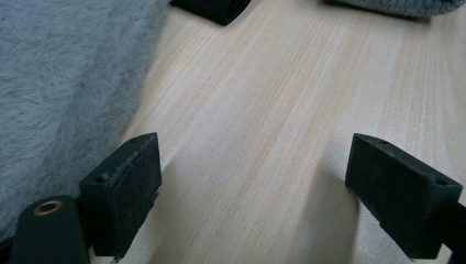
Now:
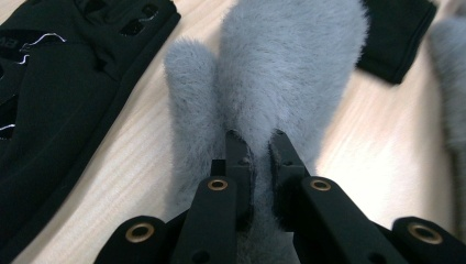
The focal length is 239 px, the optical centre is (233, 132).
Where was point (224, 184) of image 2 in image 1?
on the gripper
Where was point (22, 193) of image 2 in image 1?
out of view
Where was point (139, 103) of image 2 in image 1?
out of view
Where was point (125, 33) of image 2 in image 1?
out of view
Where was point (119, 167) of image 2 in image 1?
out of view
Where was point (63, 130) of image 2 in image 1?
out of view
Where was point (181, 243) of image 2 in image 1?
on the gripper
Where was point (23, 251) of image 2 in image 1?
out of view
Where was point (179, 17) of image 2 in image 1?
out of view
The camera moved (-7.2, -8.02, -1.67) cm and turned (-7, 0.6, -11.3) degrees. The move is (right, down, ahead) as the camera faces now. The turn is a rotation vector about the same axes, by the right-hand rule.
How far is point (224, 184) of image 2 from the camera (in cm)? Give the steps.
In image 1: it moves with the camera, so can't triangulate
Depth by eye ≈ 7.2 cm
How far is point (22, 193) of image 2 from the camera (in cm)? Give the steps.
In image 1: out of view, so can't triangulate
Depth by eye ≈ 11.3 cm
